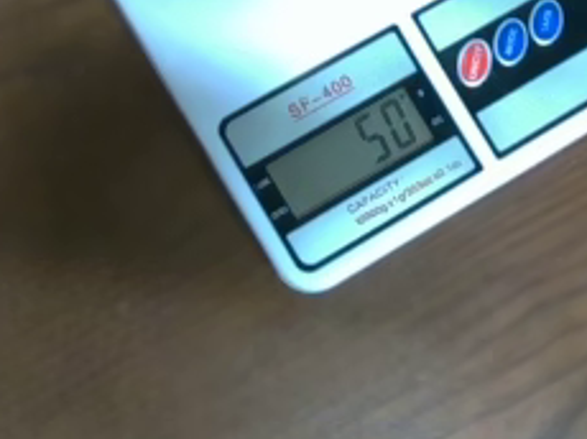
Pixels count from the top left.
the white scale near [389, 65] ↔ the display near [384, 133] distance: 2.3 cm
the display near [384, 133] grip opening: 2.0 cm
depth reading for the display near [384, 133]: 26.9 cm
the white scale depth estimate: 27.1 cm
the display near [384, 133] span: 5.2 cm
